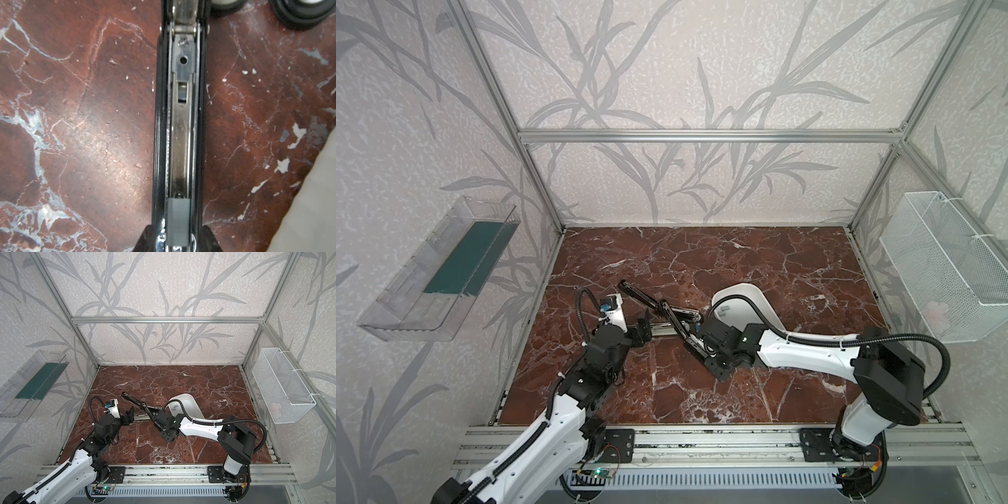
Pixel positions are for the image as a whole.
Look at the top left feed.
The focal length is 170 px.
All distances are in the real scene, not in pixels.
The estimated distance from pixel x=207, y=221 to pixel x=212, y=74 is 3.9 inches.
The range from the camera to pixel x=207, y=221 is 4.8 inches.
The distance between the lens and pixel x=212, y=74 is 4.6 inches.
The vector from pixel x=121, y=175 to pixel x=125, y=17 has a length of 4.0 inches.
The range from the camera to pixel x=27, y=32 is 4.8 inches.
The distance from the camera to pixel x=115, y=161 comes out to 4.8 inches.
Seen from the camera, pixel x=125, y=17 lies at a depth of 4.6 inches.
The straight-line distance between pixel x=27, y=32 and pixel x=115, y=161 is 3.9 inches.
